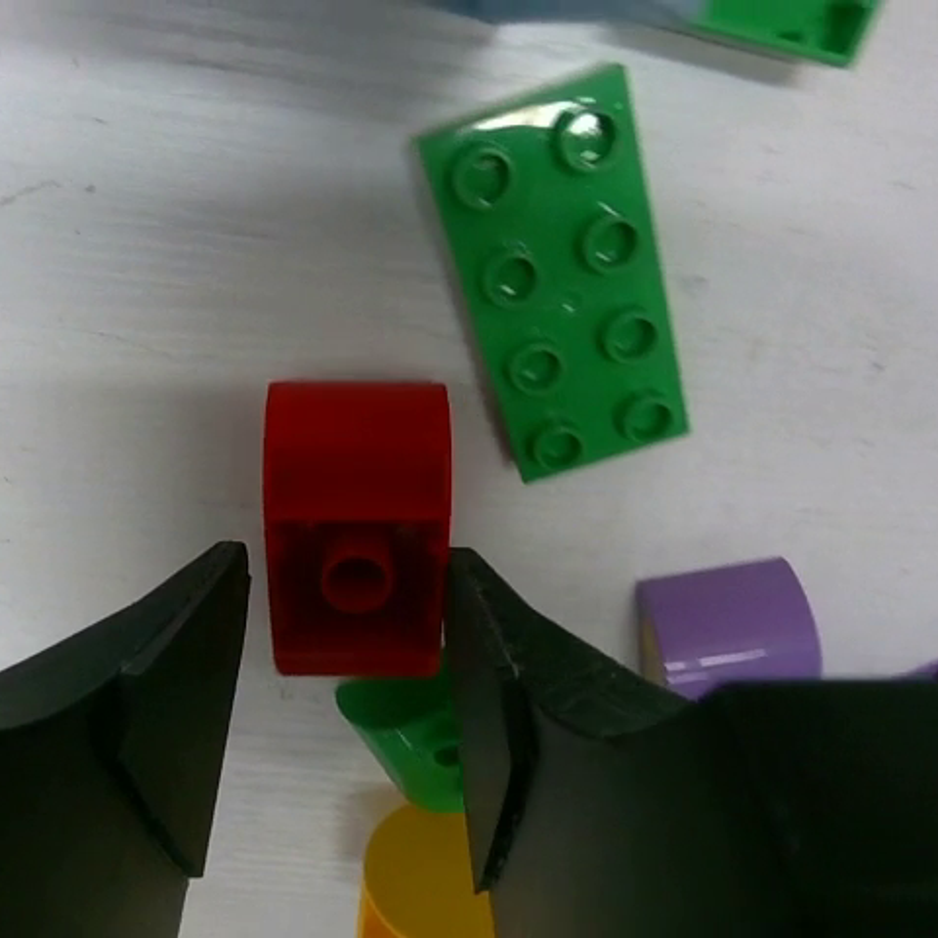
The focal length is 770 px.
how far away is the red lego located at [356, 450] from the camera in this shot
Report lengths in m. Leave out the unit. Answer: 0.12
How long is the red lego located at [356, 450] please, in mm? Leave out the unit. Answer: 53
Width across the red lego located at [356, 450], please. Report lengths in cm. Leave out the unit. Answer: 3
